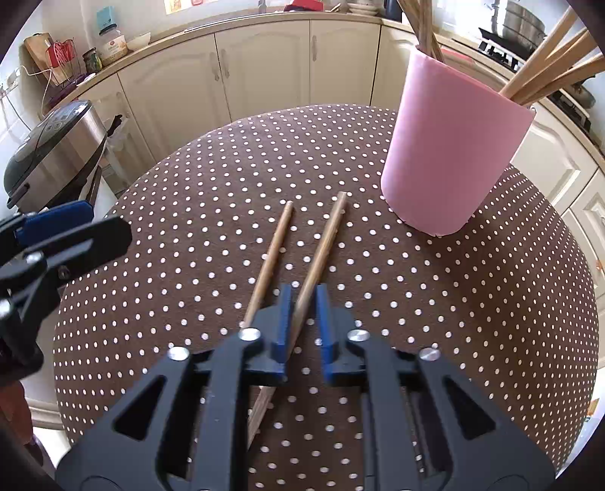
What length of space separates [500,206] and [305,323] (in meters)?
0.202

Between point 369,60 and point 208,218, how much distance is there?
1.343 m

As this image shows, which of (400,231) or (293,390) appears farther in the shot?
(400,231)

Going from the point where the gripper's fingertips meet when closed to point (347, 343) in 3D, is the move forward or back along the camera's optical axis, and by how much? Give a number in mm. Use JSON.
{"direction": "back", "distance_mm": 53}

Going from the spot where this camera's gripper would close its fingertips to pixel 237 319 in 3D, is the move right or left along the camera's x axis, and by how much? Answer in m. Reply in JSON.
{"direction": "left", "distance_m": 0.038}

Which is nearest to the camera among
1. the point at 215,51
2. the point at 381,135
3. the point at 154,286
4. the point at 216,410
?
the point at 216,410

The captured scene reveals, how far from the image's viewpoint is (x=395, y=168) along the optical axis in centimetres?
14.3

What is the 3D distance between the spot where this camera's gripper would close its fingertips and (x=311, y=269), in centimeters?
1.7

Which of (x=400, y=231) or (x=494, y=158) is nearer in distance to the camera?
(x=494, y=158)

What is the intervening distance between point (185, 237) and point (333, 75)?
1.229 meters

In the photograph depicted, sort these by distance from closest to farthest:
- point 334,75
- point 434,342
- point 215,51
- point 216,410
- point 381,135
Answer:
1. point 216,410
2. point 434,342
3. point 381,135
4. point 215,51
5. point 334,75

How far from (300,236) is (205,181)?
9.5 cm

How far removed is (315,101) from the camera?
1113 millimetres

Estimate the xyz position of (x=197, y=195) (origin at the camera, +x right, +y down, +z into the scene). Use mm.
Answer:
(-84, -30, 168)

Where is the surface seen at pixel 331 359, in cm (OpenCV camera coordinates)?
(0.9, 4.3, 7.1)

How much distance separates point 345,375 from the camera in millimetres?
64

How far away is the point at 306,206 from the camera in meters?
0.160

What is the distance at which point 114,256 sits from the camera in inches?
2.84

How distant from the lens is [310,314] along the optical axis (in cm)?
12.0

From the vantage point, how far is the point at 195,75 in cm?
73.1

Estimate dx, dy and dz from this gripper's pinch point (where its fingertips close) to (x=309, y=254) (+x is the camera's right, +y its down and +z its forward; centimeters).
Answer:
(0.2, -2.4, 1.0)

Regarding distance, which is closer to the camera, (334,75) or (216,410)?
(216,410)

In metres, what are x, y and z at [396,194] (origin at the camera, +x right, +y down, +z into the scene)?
(0.063, -0.026, 0.149)

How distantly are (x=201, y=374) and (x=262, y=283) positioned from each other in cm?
6.9

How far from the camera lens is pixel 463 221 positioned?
13.3cm

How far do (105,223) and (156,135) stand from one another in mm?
1080

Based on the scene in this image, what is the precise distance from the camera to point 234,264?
0.136 metres
